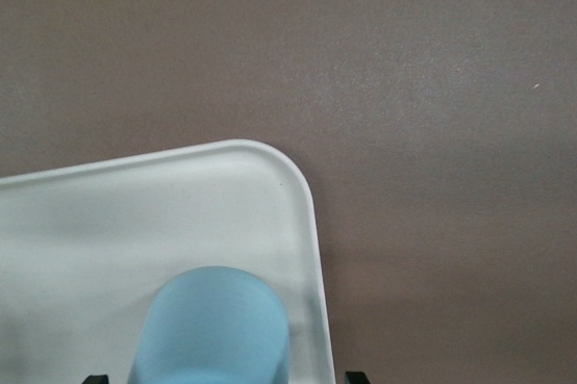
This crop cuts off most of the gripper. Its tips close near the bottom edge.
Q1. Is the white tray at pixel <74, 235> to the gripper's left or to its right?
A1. For the white tray at pixel <74, 235>, it's left.

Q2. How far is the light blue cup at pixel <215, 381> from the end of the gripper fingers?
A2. 4.5 centimeters.

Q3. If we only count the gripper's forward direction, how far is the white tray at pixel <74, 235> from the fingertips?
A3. Roughly 3.6 centimeters.

